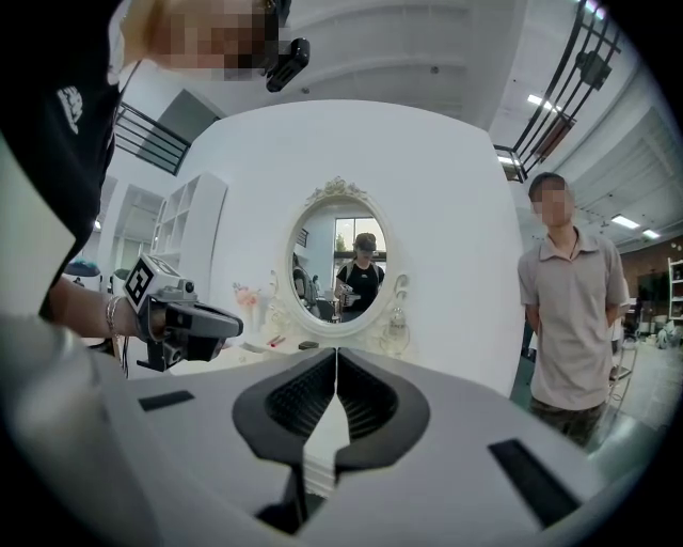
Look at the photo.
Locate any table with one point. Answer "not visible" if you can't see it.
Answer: (x=248, y=355)
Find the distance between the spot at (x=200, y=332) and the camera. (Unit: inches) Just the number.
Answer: 6.4
